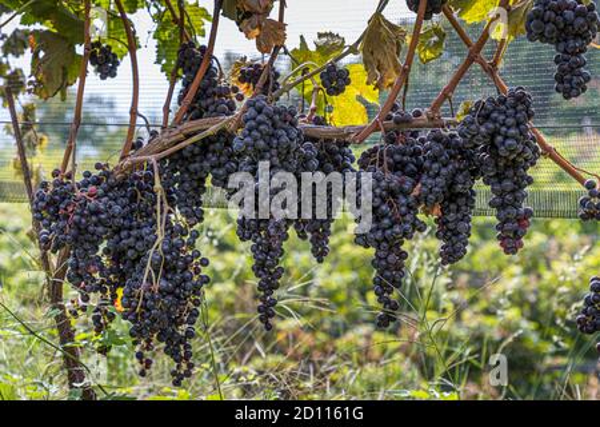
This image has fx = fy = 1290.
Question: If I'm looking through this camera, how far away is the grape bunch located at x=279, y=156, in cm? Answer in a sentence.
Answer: Seen from the camera, the grape bunch located at x=279, y=156 lies at a depth of 143.1 cm.

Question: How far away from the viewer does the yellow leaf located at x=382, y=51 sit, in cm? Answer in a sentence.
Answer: From where the picture was taken, the yellow leaf located at x=382, y=51 is about 152.5 cm away.

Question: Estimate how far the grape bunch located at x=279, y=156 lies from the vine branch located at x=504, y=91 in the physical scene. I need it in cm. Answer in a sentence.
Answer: The distance of the vine branch located at x=504, y=91 from the grape bunch located at x=279, y=156 is about 27.4 cm.

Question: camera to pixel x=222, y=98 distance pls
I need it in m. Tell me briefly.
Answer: The distance between the lens and pixel x=222, y=98 is 1.633 m.

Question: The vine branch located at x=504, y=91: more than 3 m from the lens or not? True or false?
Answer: False

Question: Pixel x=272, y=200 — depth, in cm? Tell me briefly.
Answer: Pixel x=272, y=200 sits 143.2 cm from the camera.

